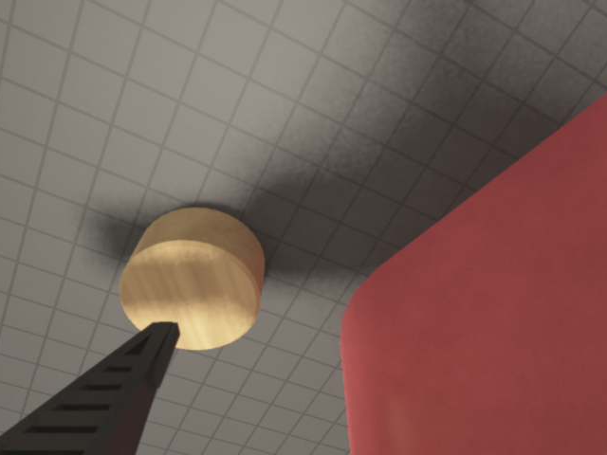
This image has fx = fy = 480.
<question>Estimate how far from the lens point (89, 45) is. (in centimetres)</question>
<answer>12.2 cm</answer>
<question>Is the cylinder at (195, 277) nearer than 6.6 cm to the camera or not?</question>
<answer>No</answer>
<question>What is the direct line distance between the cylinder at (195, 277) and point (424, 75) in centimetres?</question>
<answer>8.0 cm</answer>
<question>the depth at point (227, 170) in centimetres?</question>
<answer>13.8 cm</answer>
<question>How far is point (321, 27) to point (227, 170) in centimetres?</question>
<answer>4.6 cm</answer>
